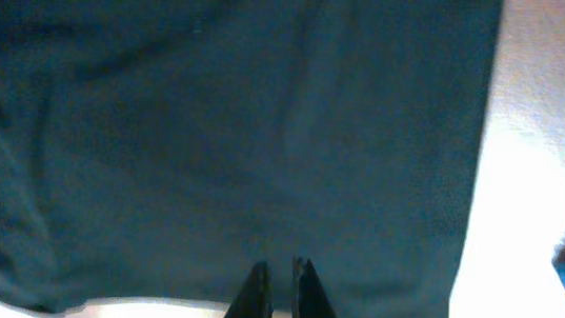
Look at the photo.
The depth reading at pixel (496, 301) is 28 cm.
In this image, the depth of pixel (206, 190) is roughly 28 cm.
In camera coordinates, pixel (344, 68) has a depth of 22 cm.
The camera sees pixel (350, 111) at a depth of 23 cm.
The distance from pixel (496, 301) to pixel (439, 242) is 7 cm.
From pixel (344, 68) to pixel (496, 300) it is 22 cm.
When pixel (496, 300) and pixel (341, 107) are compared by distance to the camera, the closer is pixel (341, 107).
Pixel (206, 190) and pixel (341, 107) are 13 cm apart.
